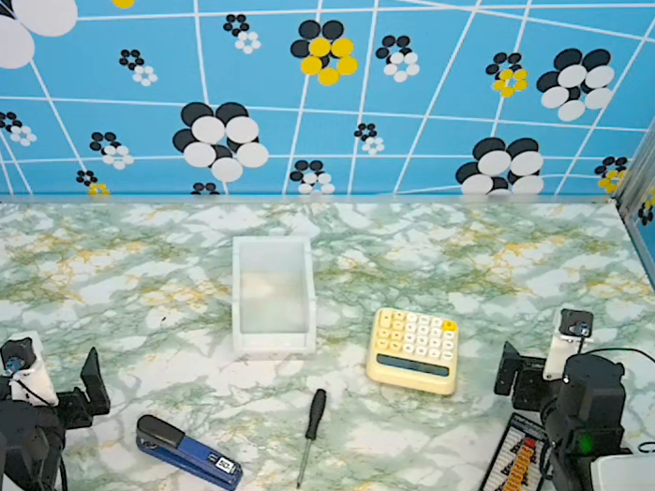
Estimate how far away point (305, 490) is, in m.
0.897
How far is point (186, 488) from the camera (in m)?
0.900
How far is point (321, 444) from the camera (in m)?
0.938
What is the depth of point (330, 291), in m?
1.103
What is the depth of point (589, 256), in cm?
114.0
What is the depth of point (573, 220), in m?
1.193
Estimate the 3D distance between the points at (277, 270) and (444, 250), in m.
0.282
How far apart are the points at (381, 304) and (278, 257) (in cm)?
18.2
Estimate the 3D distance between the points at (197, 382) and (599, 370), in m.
0.526
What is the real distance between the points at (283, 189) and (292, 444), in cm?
50.0
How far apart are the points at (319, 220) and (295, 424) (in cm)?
38.8
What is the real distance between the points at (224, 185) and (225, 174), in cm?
2.8
